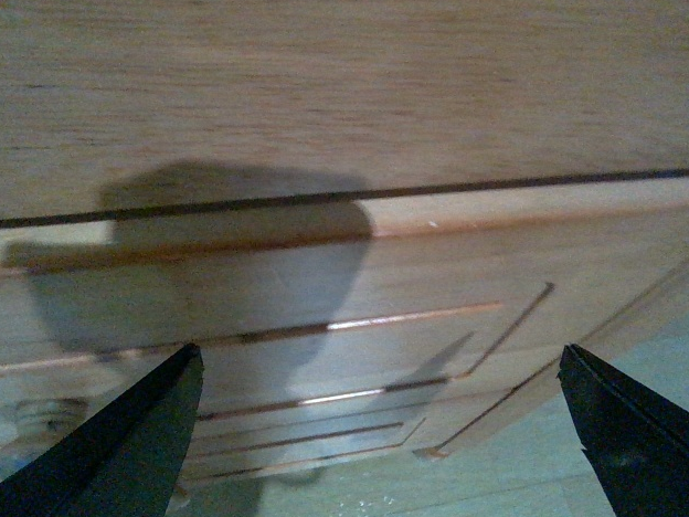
Operator: What depth does the camera see the surface at (421, 35) at?
Robot: about 62 mm
Operator: Calculate the distance from the surface at (85, 328) to the surface at (658, 397).
Robot: about 114 mm
Operator: What's the depth to the surface at (541, 363)?
Robot: about 186 mm
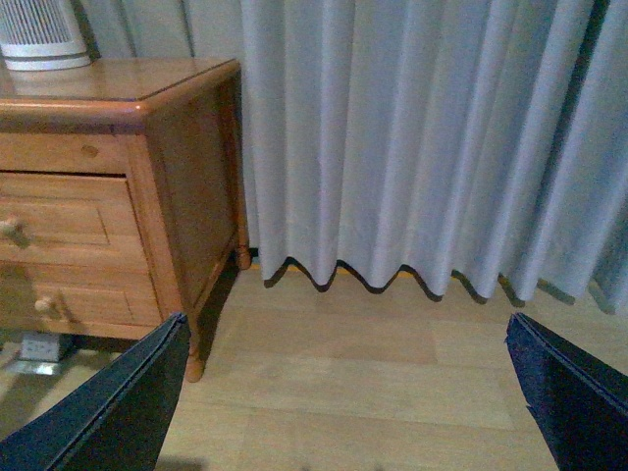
Operator: What depth does the camera see the surface at (333, 215) at?
Robot: about 851 mm
Operator: Calculate the distance from the surface at (333, 215) to the surface at (20, 216).
Robot: about 549 mm
Operator: What's the depth to the surface at (335, 340)?
Robot: about 823 mm
